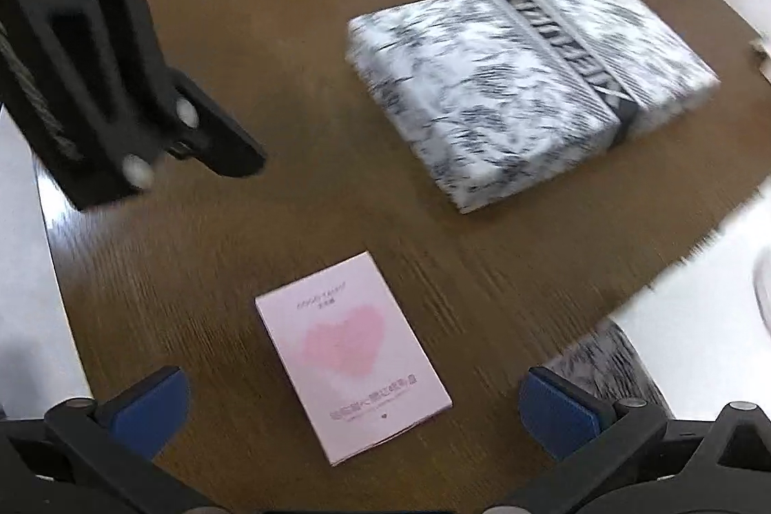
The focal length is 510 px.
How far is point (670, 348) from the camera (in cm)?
17.0
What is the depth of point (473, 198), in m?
0.303
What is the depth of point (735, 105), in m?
0.386
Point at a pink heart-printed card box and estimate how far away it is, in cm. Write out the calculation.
Location: (356, 355)
Edges: (314, 273), (393, 438)
Size in pixels = √((393 − 314)² + (438 − 273)²) = 183 px
Real size ≈ 10.1 cm
Distance = focal length × real size / size in pixels = 510 × 10.1 / 183 = 28.1 cm
